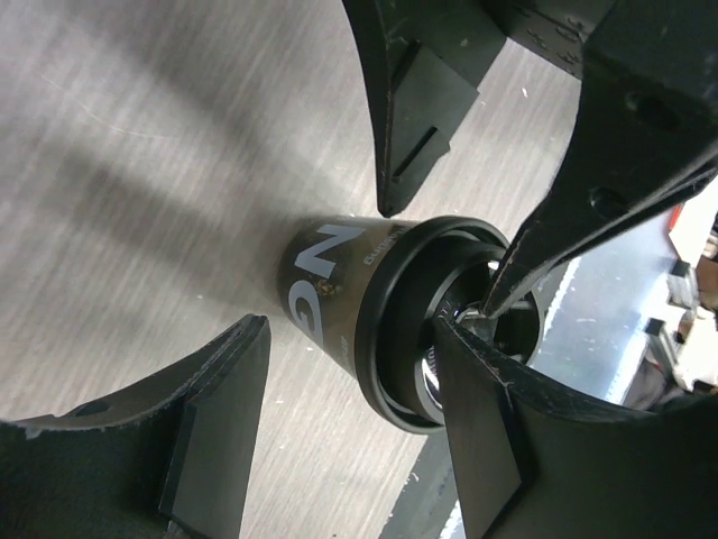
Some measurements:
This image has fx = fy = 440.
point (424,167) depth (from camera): 177 millimeters.
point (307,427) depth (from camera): 276 millimeters.
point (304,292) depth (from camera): 194 millimeters.
